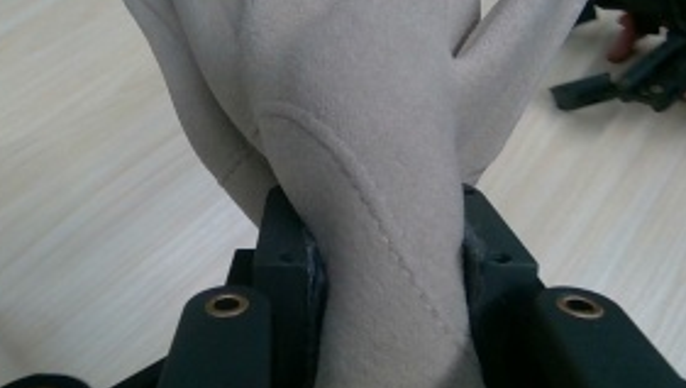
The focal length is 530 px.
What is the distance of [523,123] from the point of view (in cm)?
39.0

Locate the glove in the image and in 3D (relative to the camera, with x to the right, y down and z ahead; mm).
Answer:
[357, 79], at (2, -19, 87)

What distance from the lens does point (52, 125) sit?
322 millimetres

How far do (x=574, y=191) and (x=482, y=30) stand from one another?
0.289m

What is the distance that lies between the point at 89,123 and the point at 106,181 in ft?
0.148

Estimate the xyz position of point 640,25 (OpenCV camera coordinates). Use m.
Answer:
(0.228, -0.129, 0.411)

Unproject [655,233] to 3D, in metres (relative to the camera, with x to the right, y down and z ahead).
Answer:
(0.211, 0.026, 0.364)

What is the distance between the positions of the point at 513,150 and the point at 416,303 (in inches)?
12.64

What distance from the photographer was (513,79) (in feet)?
0.380

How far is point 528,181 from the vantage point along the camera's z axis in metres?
0.366

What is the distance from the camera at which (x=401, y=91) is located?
89 millimetres

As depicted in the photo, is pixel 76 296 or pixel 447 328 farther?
pixel 76 296

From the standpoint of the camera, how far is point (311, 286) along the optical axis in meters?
0.081

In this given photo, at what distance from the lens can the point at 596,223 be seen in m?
0.360

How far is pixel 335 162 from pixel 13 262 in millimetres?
269

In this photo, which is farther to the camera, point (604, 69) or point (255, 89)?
point (604, 69)

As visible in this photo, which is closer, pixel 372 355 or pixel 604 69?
pixel 372 355

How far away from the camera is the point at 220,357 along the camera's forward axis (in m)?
0.062
